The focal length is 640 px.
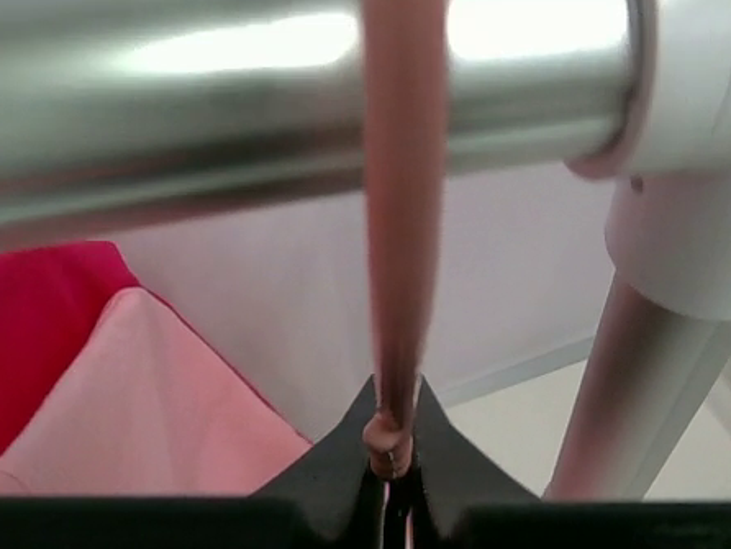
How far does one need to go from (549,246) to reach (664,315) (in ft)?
1.495

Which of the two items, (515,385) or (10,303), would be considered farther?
(515,385)

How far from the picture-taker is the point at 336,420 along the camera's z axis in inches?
23.31

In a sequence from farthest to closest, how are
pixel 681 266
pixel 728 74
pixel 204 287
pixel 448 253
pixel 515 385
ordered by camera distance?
pixel 515 385 > pixel 448 253 > pixel 204 287 > pixel 681 266 > pixel 728 74

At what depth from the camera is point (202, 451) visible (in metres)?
0.339

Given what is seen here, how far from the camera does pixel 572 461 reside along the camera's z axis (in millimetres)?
134

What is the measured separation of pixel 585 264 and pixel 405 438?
504mm

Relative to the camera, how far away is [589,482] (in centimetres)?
13.2

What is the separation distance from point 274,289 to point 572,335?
343 millimetres

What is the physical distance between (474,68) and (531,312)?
0.552 meters

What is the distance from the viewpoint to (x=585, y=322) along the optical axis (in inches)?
25.03

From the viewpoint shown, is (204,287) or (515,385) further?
(515,385)

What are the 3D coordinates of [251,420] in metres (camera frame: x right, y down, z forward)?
(-0.065, 0.084, 0.366)

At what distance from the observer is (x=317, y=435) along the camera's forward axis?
23.56 inches

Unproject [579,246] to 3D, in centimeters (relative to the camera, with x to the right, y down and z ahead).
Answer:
(18.4, -2.4, 54.1)

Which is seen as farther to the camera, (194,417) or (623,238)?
(194,417)

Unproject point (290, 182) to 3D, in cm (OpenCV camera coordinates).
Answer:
(-0.7, -0.9, 6.4)

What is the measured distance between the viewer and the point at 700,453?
56.0cm

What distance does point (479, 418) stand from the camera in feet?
1.977

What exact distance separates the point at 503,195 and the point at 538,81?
1.376 ft

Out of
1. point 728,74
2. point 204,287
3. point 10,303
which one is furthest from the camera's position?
point 204,287

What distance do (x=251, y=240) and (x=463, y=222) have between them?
0.511 ft

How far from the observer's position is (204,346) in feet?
1.069
